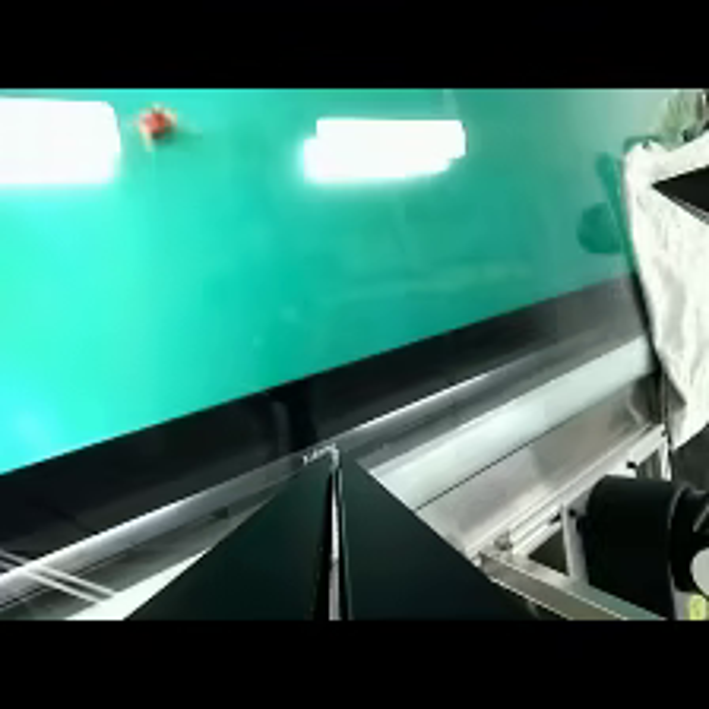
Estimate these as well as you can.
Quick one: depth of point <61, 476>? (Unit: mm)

362 mm or so.

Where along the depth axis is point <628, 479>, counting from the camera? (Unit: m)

Looks like 0.686 m.

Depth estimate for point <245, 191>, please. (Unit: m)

It's 0.445 m away.

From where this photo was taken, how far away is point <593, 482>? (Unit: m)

Estimated at 0.685 m.

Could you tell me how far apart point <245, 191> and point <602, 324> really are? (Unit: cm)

Somewhere around 46.5 cm.

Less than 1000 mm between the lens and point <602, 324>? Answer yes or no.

Yes.

